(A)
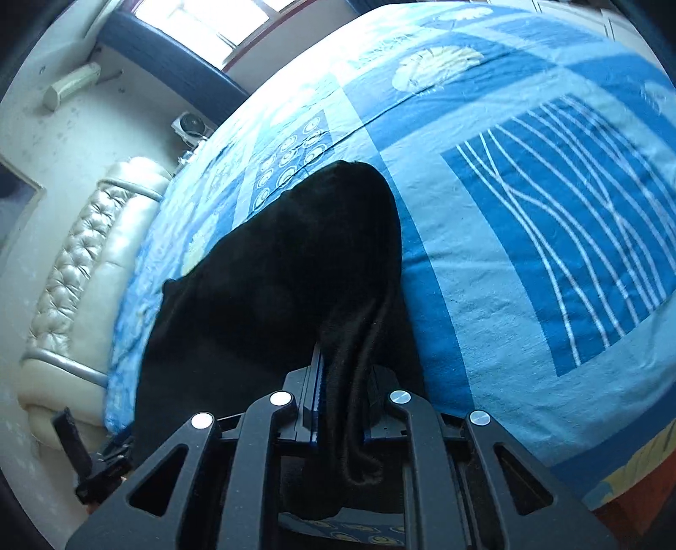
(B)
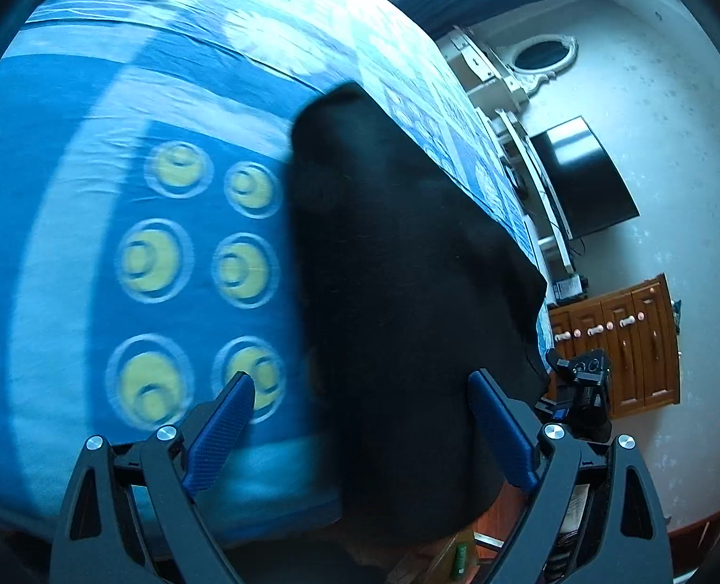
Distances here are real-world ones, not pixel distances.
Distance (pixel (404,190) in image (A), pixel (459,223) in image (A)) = 0.055 m
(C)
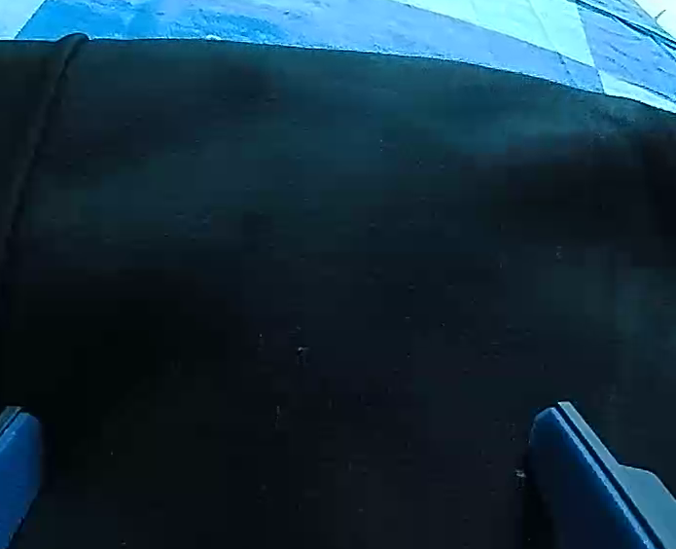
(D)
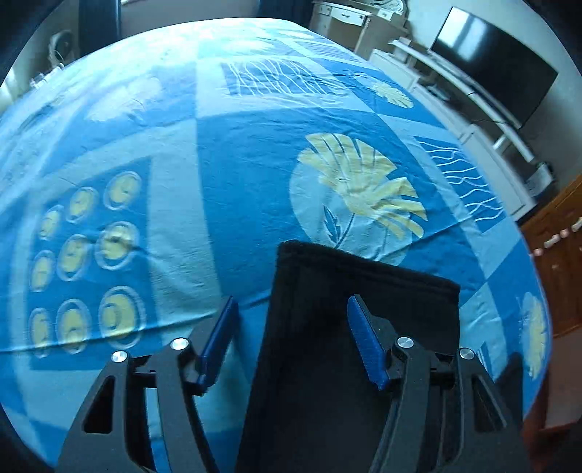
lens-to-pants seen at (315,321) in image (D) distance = 0.120 m
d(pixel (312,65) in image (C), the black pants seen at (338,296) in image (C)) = 0.065 m
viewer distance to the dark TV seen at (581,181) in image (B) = 1.355 m
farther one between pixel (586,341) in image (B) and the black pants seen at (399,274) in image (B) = Pixel (586,341) in image (B)
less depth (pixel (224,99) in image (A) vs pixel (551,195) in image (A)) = Pixel (551,195) in image (A)
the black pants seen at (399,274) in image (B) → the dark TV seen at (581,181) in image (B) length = 2.006 m
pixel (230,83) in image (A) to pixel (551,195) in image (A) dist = 3.205 m
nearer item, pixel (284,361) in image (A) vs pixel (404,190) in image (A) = Pixel (284,361) in image (A)
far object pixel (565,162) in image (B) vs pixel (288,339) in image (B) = Pixel (565,162) in image (B)
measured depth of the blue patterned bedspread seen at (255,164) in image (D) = 0.168 m
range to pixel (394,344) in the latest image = 0.074 m
